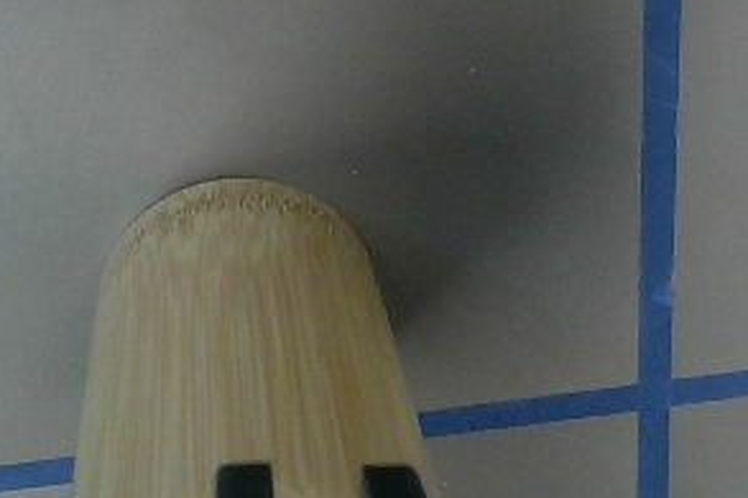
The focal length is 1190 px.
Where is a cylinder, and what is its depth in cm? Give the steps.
Position in the image: (241, 340)
Endpoints: (83, 419), (423, 458)
Size in the image = sqrt((423 - 83)^2 + (458 - 419)^2) = 342 px
True size ≈ 7.7 cm
Depth = focal length * true size / size in the image = 1190 * 7.7 / 342 = 26.8 cm
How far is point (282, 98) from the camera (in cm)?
32.3
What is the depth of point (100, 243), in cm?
33.9
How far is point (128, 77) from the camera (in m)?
0.319
